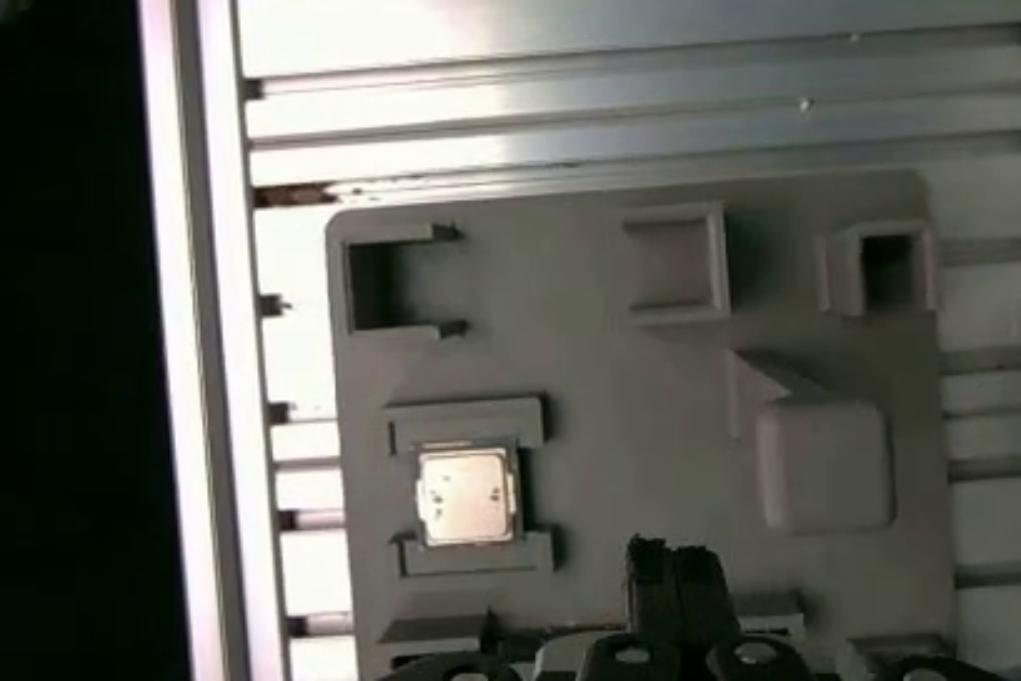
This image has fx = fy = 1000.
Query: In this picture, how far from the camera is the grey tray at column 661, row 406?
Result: 357 mm
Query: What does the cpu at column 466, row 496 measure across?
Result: 35 mm
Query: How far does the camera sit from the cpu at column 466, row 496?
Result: 345 mm
